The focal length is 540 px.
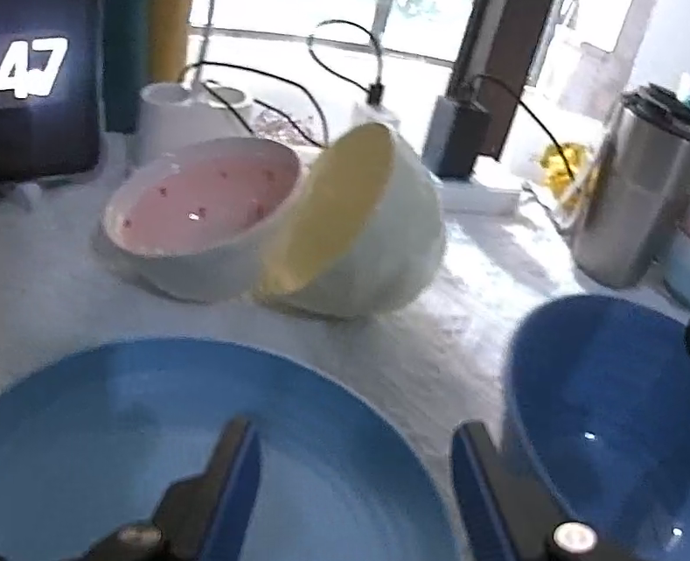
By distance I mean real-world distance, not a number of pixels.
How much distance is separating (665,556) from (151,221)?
355 mm

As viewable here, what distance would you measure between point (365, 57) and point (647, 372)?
1.93m

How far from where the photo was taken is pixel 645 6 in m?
1.83

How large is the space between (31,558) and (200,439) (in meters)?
0.09

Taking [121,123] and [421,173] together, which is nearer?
[421,173]

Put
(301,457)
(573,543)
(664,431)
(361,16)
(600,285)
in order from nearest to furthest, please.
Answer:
1. (573,543)
2. (301,457)
3. (664,431)
4. (600,285)
5. (361,16)

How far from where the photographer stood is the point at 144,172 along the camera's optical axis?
0.32 meters

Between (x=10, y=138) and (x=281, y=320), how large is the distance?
25.0 centimetres

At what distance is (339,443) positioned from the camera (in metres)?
0.23

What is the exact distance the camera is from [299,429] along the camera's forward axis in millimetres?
232

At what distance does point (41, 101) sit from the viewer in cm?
34.4

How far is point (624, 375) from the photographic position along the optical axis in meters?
0.26

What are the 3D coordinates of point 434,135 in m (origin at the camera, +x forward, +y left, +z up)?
(0.469, -0.080, 0.132)

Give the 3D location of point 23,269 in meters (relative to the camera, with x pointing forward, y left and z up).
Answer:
(0.296, 0.203, 0.008)

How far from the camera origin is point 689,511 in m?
0.22

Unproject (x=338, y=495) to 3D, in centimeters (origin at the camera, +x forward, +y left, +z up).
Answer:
(21.2, 0.3, -9.0)

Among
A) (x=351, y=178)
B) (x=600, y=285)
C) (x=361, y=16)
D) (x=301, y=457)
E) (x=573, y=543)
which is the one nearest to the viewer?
(x=573, y=543)

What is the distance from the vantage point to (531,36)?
21.83 inches

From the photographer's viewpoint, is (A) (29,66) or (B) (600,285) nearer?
(A) (29,66)

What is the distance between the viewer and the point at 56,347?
258 mm

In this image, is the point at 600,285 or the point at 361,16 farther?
the point at 361,16

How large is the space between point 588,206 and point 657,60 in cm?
219.6
